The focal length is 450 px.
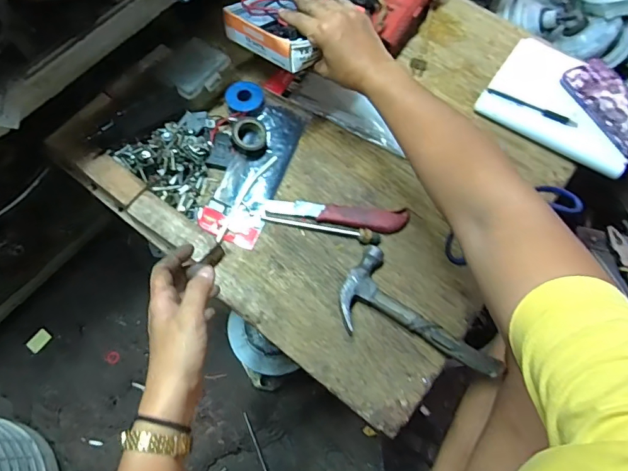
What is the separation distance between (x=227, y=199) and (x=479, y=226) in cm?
33.9

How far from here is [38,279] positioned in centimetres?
83.4

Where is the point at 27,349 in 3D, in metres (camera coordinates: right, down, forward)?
(-0.536, 0.213, 0.818)

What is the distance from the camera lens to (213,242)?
22.00 inches

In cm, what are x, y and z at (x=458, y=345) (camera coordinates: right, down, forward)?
(16.7, 12.8, 53.6)

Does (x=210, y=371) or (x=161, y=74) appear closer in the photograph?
(x=161, y=74)

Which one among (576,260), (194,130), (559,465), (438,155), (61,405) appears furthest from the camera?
(61,405)

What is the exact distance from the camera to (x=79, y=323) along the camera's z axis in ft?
2.731

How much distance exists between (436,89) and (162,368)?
57.8 centimetres

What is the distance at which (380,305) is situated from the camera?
555 millimetres

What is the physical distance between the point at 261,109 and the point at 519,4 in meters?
0.533

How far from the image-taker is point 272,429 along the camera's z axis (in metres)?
0.795

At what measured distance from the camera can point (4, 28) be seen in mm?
524

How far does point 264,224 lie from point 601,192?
0.628 meters

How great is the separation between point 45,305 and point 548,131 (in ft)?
2.987

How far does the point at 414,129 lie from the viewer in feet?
1.506

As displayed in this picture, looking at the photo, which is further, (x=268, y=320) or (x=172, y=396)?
(x=268, y=320)

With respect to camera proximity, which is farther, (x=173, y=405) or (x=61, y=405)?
(x=61, y=405)

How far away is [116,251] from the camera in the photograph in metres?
0.860

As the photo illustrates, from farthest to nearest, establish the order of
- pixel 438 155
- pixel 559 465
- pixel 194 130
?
pixel 194 130
pixel 438 155
pixel 559 465

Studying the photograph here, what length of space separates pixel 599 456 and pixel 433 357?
0.326 meters

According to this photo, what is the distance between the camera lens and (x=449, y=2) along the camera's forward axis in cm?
77.4

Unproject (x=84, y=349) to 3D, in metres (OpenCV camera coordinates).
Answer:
(-0.429, 0.213, 0.824)
